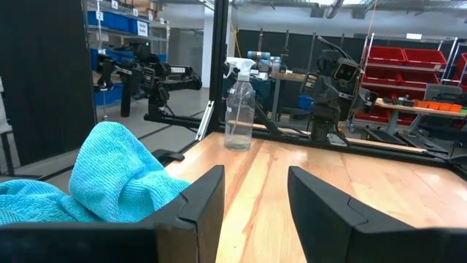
sideways offset the cloth located at x=122, y=186 vs gripper
In centimetres, please.
10.1 to the left
In camera terms, does the TCP go up or down to point at the cloth located at x=122, y=186?
down
